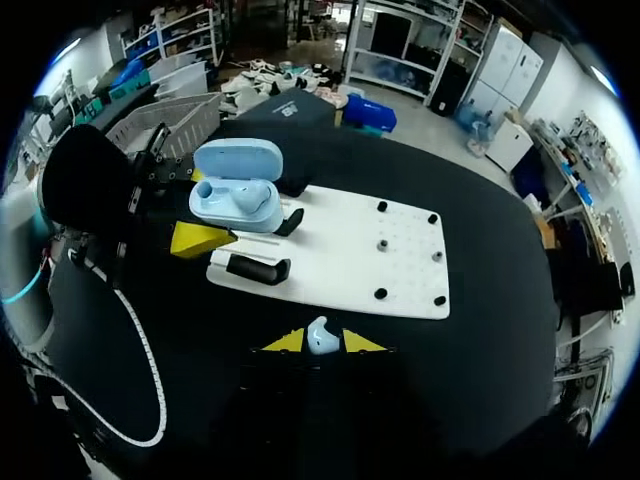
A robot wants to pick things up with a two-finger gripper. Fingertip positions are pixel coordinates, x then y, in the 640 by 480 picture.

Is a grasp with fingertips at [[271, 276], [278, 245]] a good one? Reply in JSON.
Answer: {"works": false, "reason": "finger_hits_object"}

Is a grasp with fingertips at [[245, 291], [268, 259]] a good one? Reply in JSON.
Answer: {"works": true}

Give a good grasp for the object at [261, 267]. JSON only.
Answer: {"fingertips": [[255, 293], [264, 257]]}

